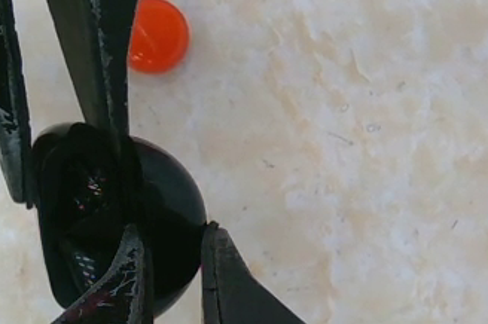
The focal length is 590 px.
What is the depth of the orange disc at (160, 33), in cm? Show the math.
Physical size ≈ 4.5 cm
Edge pixels: (154, 72), (166, 2)
Size in the image = √((166 - 154)² + (72 - 2)²) = 71 px
Depth = focal length · physical size / size in the image = 590 · 4.5 / 71 = 37.4 cm
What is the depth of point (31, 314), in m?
0.355
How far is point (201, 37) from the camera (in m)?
0.391
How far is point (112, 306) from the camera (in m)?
0.093
